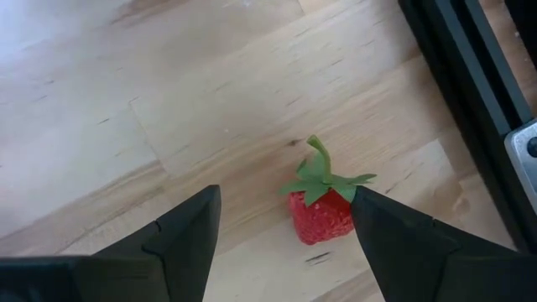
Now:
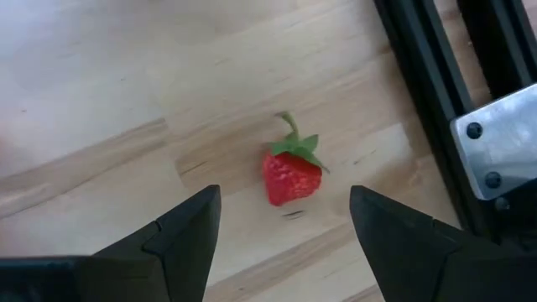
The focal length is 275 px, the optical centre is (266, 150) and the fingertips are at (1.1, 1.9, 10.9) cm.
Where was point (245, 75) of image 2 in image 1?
[249, 101]
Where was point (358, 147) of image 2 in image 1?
[390, 172]
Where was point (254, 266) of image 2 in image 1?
out of view
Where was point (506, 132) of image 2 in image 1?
out of view
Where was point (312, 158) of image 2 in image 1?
[345, 190]
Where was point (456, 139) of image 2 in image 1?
[513, 157]
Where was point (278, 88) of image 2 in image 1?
[289, 112]
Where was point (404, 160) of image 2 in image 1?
[444, 183]
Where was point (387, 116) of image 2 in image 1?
[421, 132]
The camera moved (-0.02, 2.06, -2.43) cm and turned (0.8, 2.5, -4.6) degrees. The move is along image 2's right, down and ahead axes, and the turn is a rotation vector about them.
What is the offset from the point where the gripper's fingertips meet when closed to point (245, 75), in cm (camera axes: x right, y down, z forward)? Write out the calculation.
In image 1: (249, 101)
Lens distortion: small
With the camera's turn undone = (249, 101) rotated by (-0.8, -2.5, 4.6) degrees = (241, 103)
Shift in y = 103 − 75 = 28 px
Pixels from centre = 103 − 150 = -47 px
Depth = (focal length × move down − pixels from centre × move ahead) ÷ shift = (275 × 2.06 − (-47) × (-2.43)) ÷ 28 = (566.5 − 114.21) ÷ 28 = 452.29 ÷ 28 = 16.2 cm
Right of the camera = (x − centre x) × depth ÷ focal length = (245 − 266) × 16.2 ÷ 275 = -1.2 cm
Down from the camera = (y − centre y) × depth ÷ focal length = (75 − 150) × 16.2 ÷ 275 = -4.4 cm
Offset = (right, down, depth) − fingertips = (-1.2, -4.4, 16.2) − (1.1, 1.9, 10.9) = (-2.3, -6.3, 5.3) cm
If I closed now, would that point be between the fingertips? no
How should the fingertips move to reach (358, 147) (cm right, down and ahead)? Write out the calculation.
In image 1: (390, 172)
Lens distortion: small
With the camera's turn undone = (390, 172) rotated by (-0.8, -2.5, 4.6) degrees = (374, 185)
Shift in y = 185 − 147 = 38 px
Pixels from centre = 185 − 150 = 35 px
Depth = (focal length × move down − pixels from centre × move ahead) ÷ shift = (275 × 2.06 − 35 × (-2.43)) ÷ 38 = (566.5 − (-85.05)) ÷ 38 = 651.55 ÷ 38 = 17.1 cm
Right of the camera = (x − centre x) × depth ÷ focal length = (358 − 266) × 17.1 ÷ 275 = 5.7 cm
Down from the camera = (y − centre y) × depth ÷ focal length = (147 − 150) × 17.1 ÷ 275 = -0.2 cm
Offset = (right, down, depth) − fingertips = (5.7, -0.2, 17.1) − (1.1, 1.9, 10.9) = (4.6, -2.1, 6.2) cm
If I closed now, would that point be between the fingertips? no
